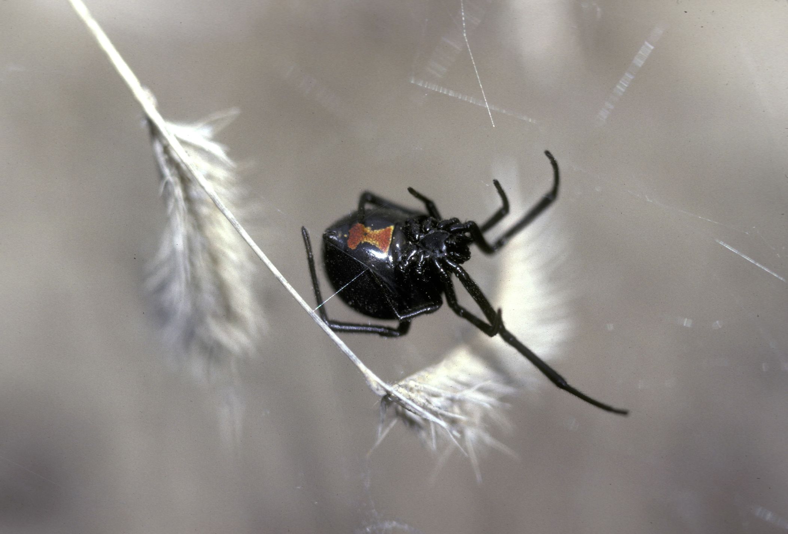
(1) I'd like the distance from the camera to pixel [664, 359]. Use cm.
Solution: 6.0 cm
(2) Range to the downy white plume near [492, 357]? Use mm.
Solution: 53 mm
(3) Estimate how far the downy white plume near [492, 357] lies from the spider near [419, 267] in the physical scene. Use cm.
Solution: 1.0 cm
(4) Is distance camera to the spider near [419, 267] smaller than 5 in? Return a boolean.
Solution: true
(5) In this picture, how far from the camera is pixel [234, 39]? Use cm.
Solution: 6.1 cm
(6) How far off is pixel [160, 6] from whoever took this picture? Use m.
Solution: 0.060 m
